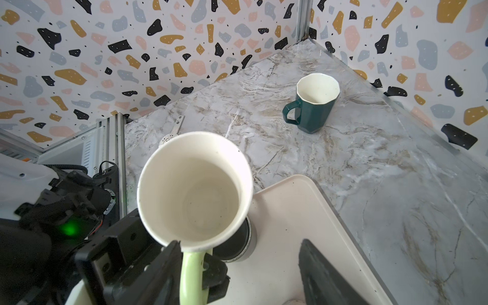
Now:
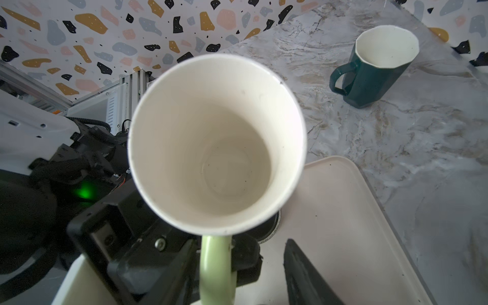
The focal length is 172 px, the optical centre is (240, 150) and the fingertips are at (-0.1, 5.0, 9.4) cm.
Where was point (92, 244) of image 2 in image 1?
[92, 272]
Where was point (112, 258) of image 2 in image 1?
[107, 283]
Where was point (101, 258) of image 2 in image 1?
[96, 285]
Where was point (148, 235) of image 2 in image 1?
[138, 262]
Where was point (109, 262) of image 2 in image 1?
[104, 287]
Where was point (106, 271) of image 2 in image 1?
[102, 294]
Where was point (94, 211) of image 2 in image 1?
[98, 242]
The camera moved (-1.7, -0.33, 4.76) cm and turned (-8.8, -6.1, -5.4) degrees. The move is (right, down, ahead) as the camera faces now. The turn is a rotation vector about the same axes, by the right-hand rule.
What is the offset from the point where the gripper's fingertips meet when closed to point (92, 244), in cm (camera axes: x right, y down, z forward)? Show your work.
Same point in image 1: (92, 272)
Lens distortion: small, but non-square pixels can throw off triangulation
Estimated depth ~ 10.2 cm
Right of the camera ~ -8.8 cm
Down from the camera ~ 5.2 cm
From the fingertips = (right, down, depth) - fingertips = (-8.8, 5.2, 10.2) - (-0.1, 5.0, 9.4) = (-8.7, 0.2, 0.8) cm
If I closed now, would that point be between the fingertips? no
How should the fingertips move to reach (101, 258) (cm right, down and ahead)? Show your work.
Same point in image 1: (96, 285)
Lens distortion: small, but non-square pixels can throw off triangulation
Estimated depth ~ 10.6 cm
Right of the camera ~ -8.6 cm
Down from the camera ~ 6.3 cm
From the fingertips = (right, down, depth) - fingertips = (-8.6, 6.3, 10.6) - (-0.1, 5.0, 9.4) = (-8.5, 1.3, 1.2) cm
If I closed now, would that point be between the fingertips? no
